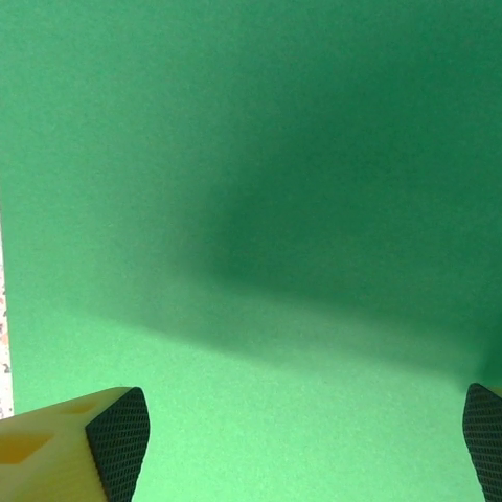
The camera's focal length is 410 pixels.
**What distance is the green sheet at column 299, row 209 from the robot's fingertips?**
The fingertips are 1.8 inches from the green sheet at column 299, row 209.

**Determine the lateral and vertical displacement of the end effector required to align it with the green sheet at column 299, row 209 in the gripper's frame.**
The alignment correction needed for the green sheet at column 299, row 209 in gripper coordinates is 0.1 inches to the left and 1.5 inches up.

